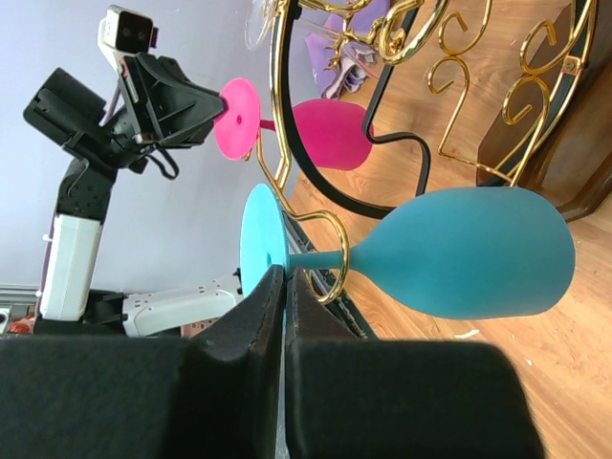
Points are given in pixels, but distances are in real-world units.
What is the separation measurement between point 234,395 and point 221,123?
35.5 cm

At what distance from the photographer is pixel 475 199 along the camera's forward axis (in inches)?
7.26

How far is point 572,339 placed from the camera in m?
0.32

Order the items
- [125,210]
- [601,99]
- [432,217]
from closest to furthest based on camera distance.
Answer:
[432,217], [601,99], [125,210]

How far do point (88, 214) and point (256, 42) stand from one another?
0.48 meters

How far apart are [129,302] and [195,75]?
1.519 feet

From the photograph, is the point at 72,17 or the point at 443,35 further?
the point at 72,17

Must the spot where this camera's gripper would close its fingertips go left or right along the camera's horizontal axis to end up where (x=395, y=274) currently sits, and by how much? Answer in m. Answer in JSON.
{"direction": "right", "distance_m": 0.051}

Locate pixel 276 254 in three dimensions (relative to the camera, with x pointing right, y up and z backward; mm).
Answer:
(-11, -12, -158)

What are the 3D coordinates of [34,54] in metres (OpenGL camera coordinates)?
(-0.471, 0.302, -0.647)

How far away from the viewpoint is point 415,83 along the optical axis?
0.54 metres

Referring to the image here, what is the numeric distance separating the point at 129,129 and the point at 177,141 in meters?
0.07

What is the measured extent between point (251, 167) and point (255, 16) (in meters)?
0.32

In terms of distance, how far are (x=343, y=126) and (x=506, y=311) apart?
26.9cm

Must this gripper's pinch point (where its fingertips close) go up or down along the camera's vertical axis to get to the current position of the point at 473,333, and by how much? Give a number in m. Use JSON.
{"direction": "down", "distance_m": 0.096}

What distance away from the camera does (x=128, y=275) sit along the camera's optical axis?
919 mm

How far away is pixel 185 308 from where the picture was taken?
602 millimetres

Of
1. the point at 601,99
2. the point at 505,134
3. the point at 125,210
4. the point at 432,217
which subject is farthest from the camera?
the point at 125,210

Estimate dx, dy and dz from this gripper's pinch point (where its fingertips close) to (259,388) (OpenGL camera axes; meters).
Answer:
(0.000, -0.005, 0.092)

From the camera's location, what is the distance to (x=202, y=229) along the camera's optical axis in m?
0.93

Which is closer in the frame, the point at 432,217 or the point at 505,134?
the point at 432,217

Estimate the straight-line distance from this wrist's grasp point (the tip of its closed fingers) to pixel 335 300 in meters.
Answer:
0.52

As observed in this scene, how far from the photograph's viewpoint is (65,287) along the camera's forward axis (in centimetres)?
51.1

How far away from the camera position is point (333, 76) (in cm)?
70.8

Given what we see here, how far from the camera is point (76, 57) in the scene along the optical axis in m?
0.67

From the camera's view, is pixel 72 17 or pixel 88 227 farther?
pixel 72 17

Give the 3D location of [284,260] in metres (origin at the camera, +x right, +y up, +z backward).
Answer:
(-0.007, -0.013, -0.145)
